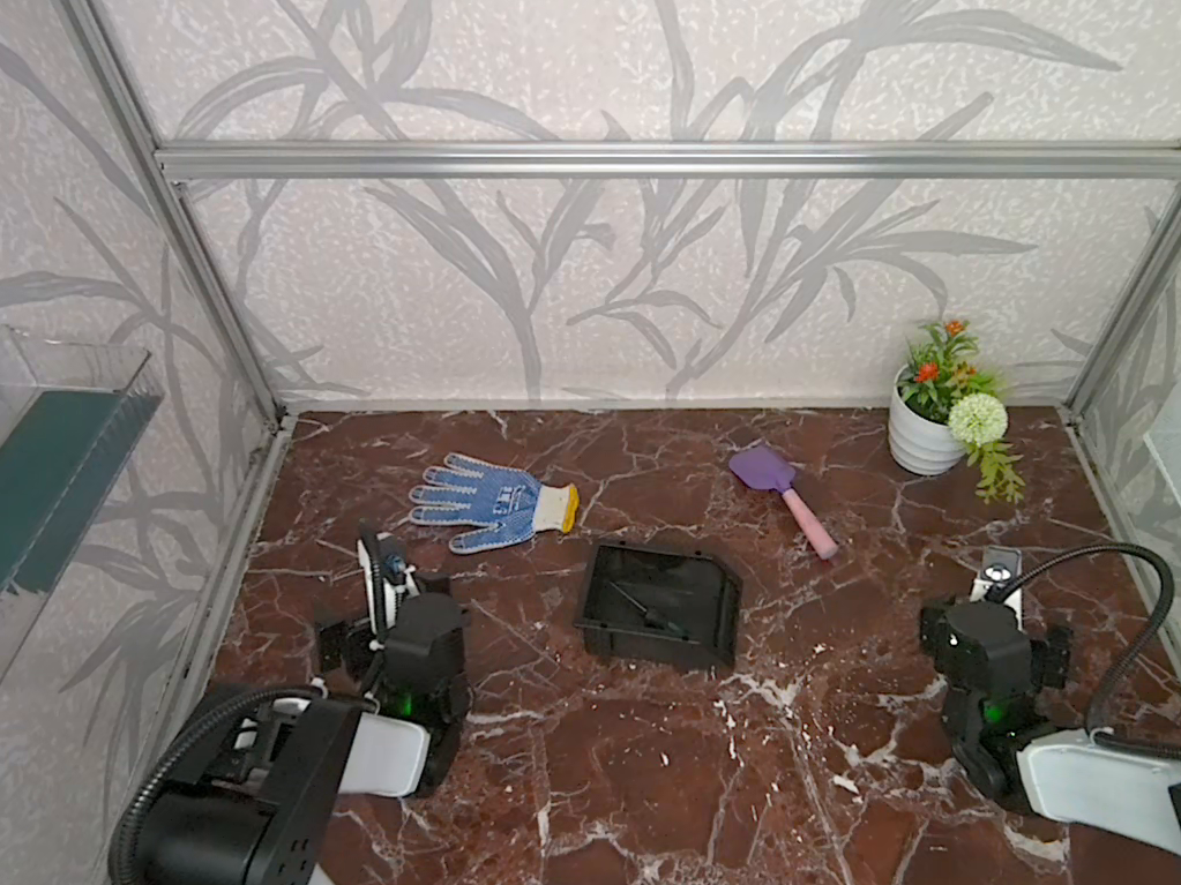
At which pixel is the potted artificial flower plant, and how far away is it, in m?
(951, 410), 1.036 m
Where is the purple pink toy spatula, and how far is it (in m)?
(756, 464), 1.169 m
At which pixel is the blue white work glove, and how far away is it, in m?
(499, 507), 1.117 m
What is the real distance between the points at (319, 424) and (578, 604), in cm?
52.7
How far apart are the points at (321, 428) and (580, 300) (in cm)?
41.6
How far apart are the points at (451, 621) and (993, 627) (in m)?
0.462
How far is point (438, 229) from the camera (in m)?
1.056
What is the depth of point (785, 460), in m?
1.166
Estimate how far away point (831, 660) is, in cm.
98.1
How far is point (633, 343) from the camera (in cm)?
119.5
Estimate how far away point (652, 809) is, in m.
0.873
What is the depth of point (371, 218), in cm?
104.0
